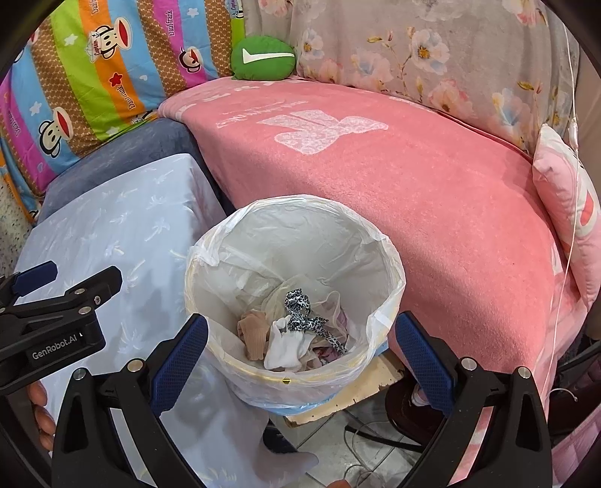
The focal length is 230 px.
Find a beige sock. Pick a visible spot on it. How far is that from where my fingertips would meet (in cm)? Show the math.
Where the fingertips would meet: pixel (304, 316), depth ~ 12.9 cm
Beige sock: pixel (253, 327), depth ~ 32.3 cm
Ahead = object depth - fingertip depth = 32.3 - 12.9 = 19.4 cm
Right of the fingertips ~ -7.2 cm
Down from the fingertips ~ 7.3 cm
Total distance = sqrt(ahead**2 + right**2 + down**2) = sqrt(19.4**2 + (-7.2)**2 + 7.3**2) = 21.9 cm
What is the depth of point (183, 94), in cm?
81.1
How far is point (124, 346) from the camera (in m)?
0.196
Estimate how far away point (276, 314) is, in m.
0.378
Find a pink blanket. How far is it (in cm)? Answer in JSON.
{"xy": [453, 197], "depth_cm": 30.2}
